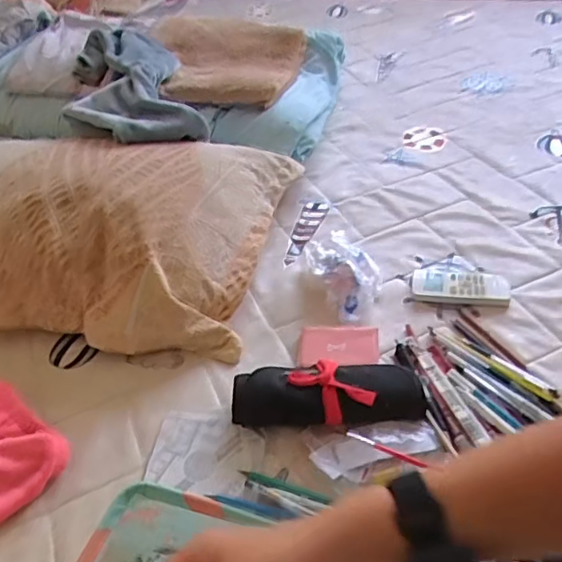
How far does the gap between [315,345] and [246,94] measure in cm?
50.9

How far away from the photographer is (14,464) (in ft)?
2.023

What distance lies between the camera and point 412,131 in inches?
45.39

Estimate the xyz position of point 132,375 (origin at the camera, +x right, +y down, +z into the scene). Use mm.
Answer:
(-191, 121, 738)

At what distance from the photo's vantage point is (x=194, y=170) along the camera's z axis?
835mm

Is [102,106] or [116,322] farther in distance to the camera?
[102,106]

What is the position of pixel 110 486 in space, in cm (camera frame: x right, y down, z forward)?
(-18.5, 22.2, 63.2)

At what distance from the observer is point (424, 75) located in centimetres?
136.4

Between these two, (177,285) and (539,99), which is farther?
(539,99)

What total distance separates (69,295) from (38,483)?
9.57 inches

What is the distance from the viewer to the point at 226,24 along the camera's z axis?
1.196 m

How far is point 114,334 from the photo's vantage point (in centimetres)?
74.0

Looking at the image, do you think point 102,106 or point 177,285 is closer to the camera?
point 177,285

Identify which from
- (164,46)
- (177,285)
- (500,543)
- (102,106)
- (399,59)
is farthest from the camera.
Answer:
(399,59)

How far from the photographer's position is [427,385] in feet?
2.236

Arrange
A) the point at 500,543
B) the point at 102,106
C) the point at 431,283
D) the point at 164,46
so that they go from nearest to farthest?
1. the point at 500,543
2. the point at 431,283
3. the point at 102,106
4. the point at 164,46

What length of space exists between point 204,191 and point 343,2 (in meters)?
1.175

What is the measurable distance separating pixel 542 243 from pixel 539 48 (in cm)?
84.8

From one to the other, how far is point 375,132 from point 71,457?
81.1cm

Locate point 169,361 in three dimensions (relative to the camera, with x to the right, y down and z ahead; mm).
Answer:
(-145, 104, 743)

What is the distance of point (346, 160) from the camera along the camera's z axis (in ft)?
3.529

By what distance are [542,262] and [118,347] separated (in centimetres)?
61.0

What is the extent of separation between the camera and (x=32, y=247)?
752mm
